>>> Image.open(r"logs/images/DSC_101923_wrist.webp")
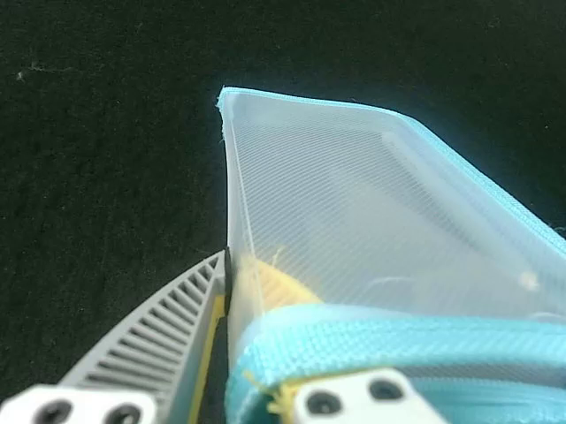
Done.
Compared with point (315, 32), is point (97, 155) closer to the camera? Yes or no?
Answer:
yes
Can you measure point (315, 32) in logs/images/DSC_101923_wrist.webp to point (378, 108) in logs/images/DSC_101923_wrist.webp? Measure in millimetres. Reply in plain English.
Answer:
Approximately 91mm.
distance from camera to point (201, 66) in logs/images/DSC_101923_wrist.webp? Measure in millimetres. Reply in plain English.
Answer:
About 311mm from the camera.
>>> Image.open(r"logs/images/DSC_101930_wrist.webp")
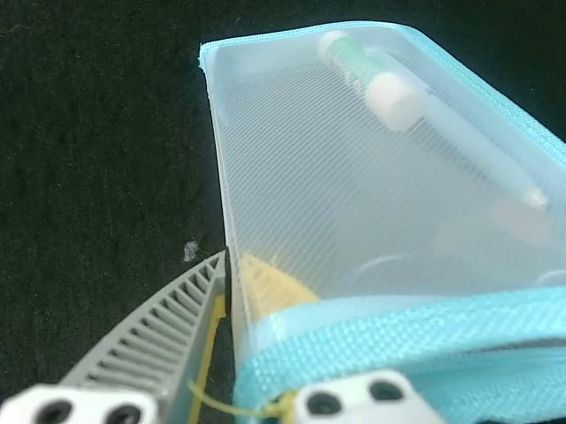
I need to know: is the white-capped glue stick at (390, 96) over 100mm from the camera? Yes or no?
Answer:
yes
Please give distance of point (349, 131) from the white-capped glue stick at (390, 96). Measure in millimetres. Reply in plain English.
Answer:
31mm or so.
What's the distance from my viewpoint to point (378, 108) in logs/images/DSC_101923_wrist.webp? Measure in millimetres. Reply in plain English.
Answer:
The depth is 301mm.
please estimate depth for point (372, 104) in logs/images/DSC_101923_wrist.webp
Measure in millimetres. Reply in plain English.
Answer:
It's about 303mm away.
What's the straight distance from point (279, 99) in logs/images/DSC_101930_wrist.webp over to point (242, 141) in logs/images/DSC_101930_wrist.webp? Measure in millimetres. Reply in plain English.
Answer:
Roughly 39mm.
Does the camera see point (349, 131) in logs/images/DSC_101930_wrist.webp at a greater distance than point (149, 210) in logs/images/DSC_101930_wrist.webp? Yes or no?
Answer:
no
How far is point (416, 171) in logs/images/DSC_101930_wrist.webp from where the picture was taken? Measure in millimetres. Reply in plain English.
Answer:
Around 208mm.
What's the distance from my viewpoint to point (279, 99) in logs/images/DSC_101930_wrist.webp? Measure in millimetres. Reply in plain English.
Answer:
It's roughly 241mm from the lens.
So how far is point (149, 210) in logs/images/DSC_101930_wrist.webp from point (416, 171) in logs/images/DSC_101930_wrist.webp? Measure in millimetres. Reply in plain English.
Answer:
Estimated: 166mm.
